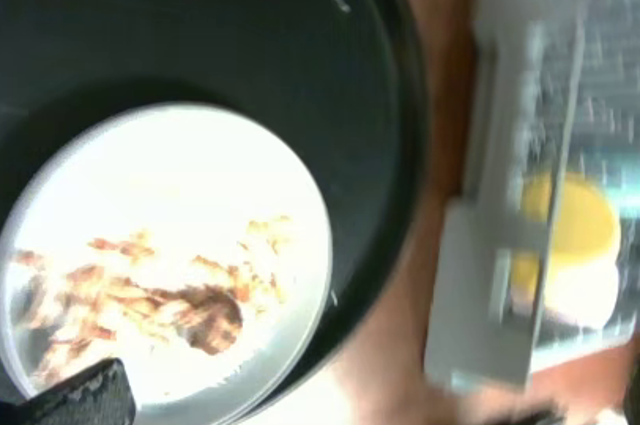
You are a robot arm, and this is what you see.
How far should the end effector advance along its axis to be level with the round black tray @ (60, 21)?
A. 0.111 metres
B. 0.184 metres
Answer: B
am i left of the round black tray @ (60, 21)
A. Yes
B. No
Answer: B
